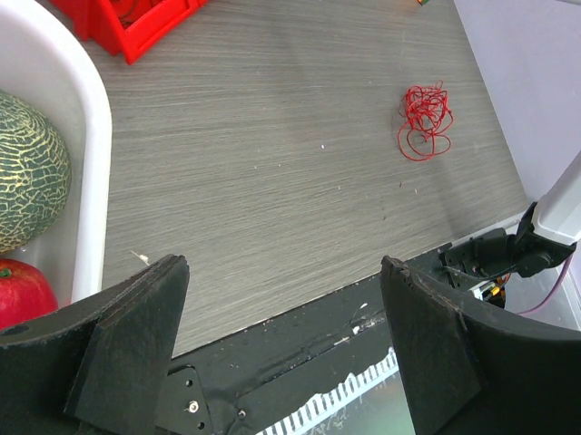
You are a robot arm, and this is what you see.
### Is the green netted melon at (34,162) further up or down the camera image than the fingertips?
up

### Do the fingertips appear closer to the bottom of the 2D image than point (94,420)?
no

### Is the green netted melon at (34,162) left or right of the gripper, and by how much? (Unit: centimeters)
left: 15.9

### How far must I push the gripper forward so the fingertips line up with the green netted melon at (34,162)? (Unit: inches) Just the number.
3.6

